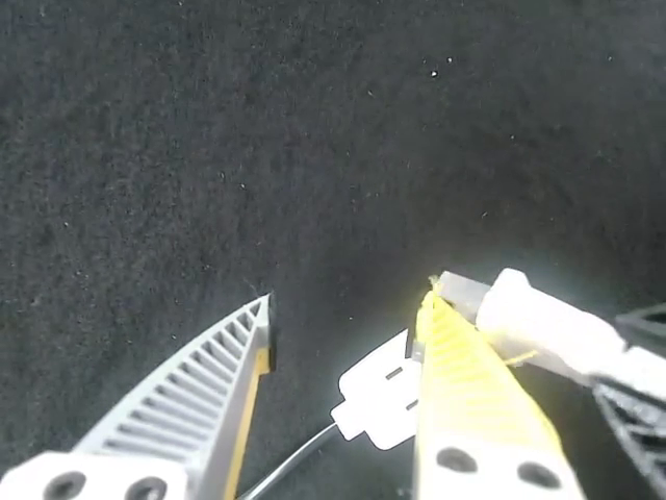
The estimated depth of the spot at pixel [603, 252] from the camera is 0.192 m.
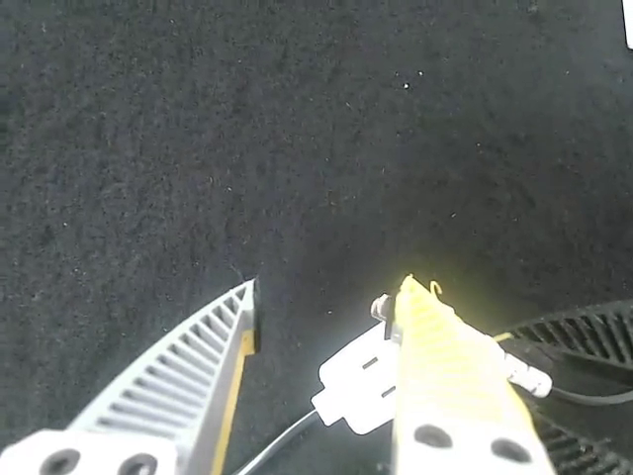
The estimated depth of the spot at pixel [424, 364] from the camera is 0.085 m.
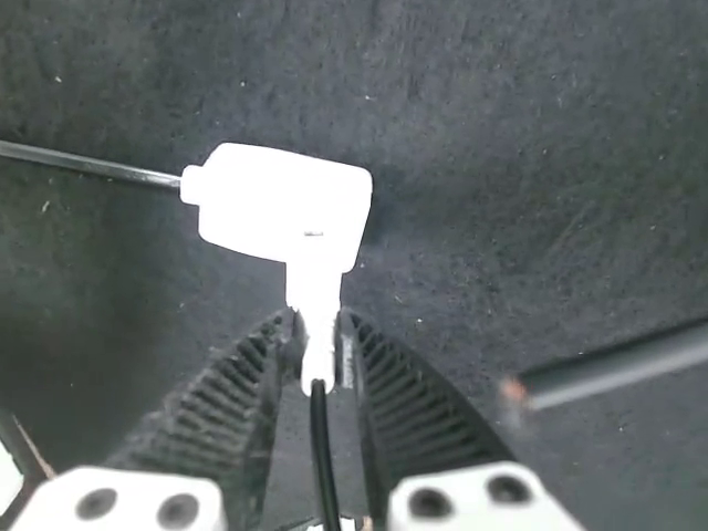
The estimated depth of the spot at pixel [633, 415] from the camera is 0.196 m.
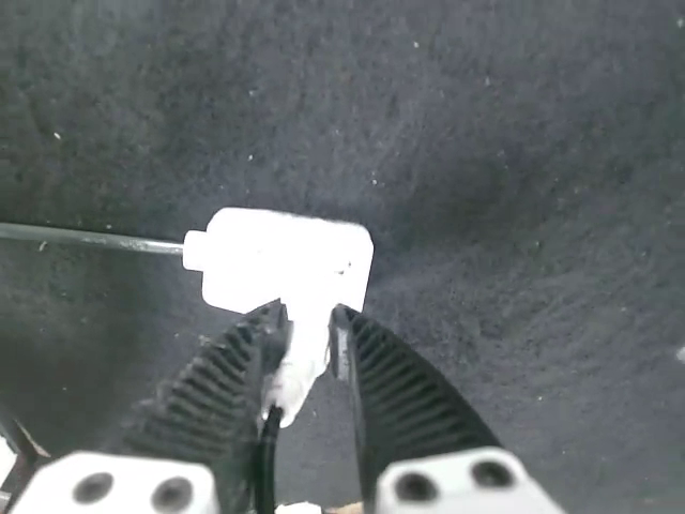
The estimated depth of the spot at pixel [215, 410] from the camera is 0.091 m.
